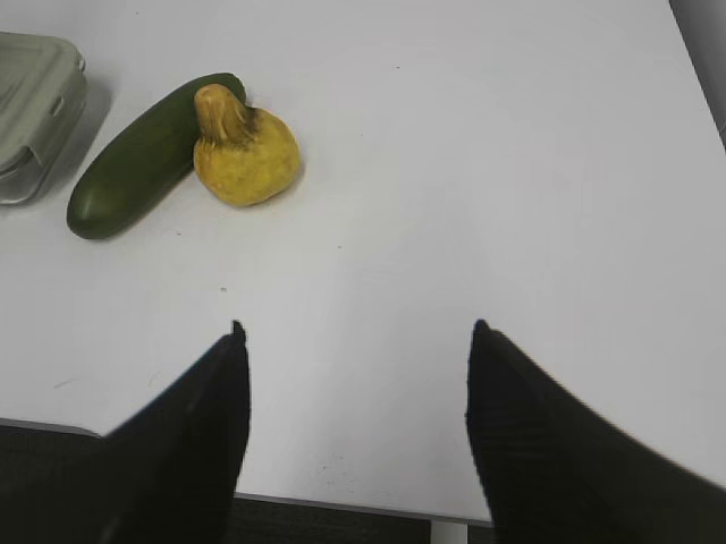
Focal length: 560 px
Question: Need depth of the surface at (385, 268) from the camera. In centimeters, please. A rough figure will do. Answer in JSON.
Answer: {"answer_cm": 39}

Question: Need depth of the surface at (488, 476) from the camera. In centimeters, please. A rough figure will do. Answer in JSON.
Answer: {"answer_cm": 11}

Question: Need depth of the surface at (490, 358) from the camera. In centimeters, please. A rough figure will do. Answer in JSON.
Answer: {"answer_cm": 10}

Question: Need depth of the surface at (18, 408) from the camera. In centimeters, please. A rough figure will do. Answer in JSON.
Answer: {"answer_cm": 33}

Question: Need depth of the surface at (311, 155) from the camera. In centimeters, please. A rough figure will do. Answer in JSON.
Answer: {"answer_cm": 45}

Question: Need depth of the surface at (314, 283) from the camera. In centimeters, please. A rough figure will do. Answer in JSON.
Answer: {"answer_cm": 38}

